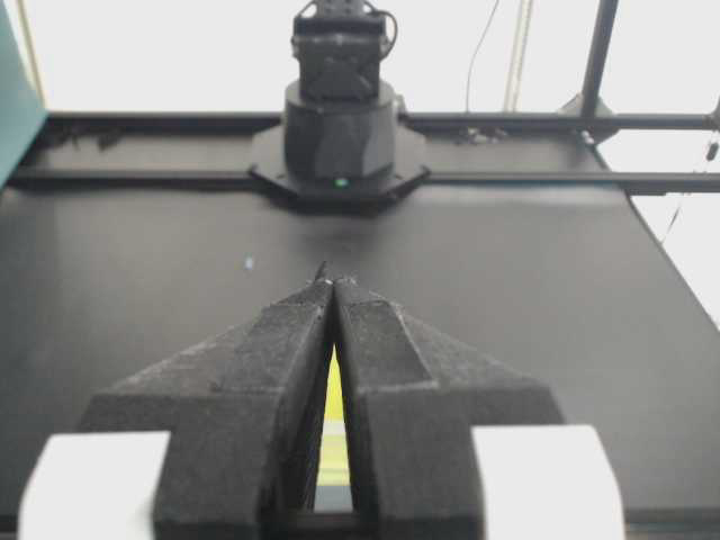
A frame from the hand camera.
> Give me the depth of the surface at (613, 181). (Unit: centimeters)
76.0 centimetres
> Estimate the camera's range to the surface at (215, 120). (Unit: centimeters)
88.5 centimetres
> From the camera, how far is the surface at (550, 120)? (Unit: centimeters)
88.9 centimetres
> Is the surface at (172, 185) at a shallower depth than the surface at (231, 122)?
yep
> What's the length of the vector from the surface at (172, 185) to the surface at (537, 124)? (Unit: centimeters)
45.2 centimetres
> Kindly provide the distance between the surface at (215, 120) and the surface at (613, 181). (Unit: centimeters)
47.2 centimetres
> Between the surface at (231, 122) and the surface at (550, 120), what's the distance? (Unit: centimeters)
39.7 centimetres
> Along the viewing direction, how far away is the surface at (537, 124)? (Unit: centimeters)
89.0 centimetres
